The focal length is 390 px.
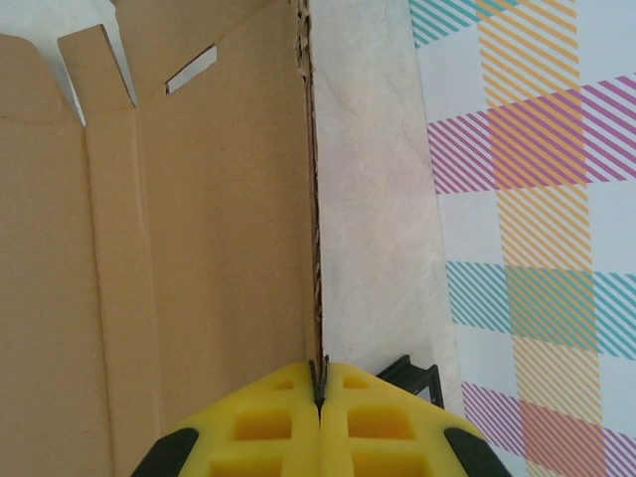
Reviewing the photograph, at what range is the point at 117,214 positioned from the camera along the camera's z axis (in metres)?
0.25

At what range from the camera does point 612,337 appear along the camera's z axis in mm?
382

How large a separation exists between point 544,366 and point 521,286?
0.10 metres

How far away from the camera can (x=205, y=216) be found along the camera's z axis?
0.18 m

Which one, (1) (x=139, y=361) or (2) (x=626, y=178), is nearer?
(1) (x=139, y=361)

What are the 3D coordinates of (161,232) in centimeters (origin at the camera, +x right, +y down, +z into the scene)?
(-8.7, -0.4, 22.4)

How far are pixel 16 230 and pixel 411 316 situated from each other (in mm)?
393

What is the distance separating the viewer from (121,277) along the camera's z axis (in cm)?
25.1

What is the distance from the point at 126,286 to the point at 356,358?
0.25 meters

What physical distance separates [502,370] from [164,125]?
47.9 cm

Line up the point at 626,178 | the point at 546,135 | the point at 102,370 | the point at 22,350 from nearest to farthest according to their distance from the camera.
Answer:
1. the point at 22,350
2. the point at 102,370
3. the point at 626,178
4. the point at 546,135

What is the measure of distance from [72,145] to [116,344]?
133mm

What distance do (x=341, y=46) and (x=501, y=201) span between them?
23.9 cm

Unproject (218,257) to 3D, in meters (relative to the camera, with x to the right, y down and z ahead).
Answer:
(-0.042, 0.008, 0.171)

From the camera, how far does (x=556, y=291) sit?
41.1 centimetres

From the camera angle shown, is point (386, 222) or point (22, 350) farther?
point (386, 222)

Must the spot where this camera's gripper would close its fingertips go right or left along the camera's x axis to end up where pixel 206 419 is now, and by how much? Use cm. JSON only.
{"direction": "left", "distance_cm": 2.0}

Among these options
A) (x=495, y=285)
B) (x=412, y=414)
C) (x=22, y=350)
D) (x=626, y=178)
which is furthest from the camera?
(x=495, y=285)

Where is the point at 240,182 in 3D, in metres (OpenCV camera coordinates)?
(-0.028, -0.022, 0.152)

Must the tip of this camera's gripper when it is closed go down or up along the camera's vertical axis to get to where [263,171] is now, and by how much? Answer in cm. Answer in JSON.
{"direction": "up", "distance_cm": 5.9}

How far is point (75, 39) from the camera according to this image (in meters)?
0.23

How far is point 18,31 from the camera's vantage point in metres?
0.23

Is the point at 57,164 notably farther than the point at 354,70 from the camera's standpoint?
No

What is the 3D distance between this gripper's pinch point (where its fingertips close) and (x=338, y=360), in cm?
32.1

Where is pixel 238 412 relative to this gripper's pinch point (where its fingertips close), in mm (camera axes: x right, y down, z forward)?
(-15, -4, -23)

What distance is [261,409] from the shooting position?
7.1 centimetres

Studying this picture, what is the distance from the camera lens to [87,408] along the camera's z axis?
261 millimetres
